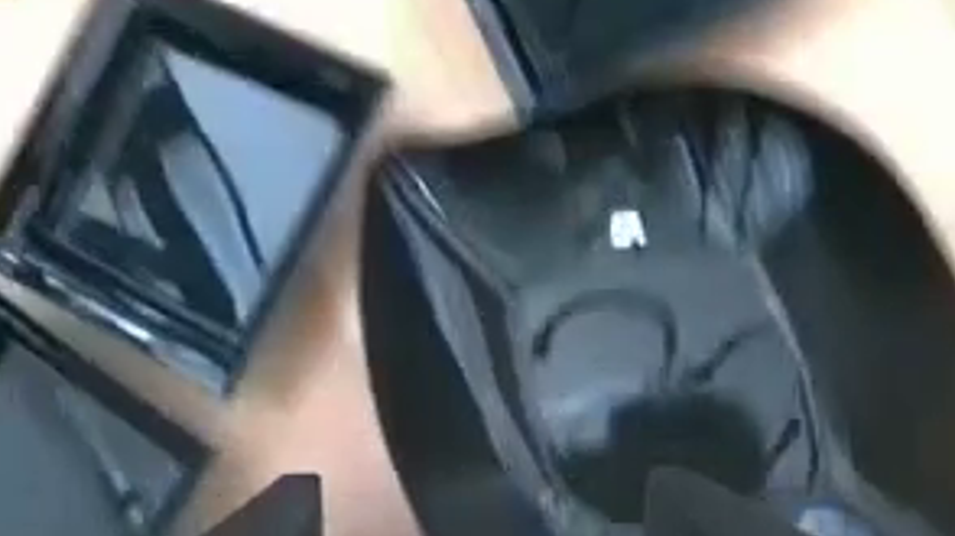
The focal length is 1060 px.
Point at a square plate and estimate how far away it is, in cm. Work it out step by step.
Position in the image: (167, 183)
Edges: (94, 323), (253, 17)
Apparent span = sqrt((253 - 94)^2 + (323 - 17)^2) = 345 px
Actual span: about 6.3 cm
Depth = focal length * actual span / apparent span = 1060 * 6.3 / 345 = 19.4 cm
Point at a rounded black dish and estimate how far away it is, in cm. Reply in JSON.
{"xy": [657, 284], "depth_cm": 15.9}
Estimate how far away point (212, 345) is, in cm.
18.7
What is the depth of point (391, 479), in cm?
18.7
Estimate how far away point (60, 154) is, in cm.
20.0
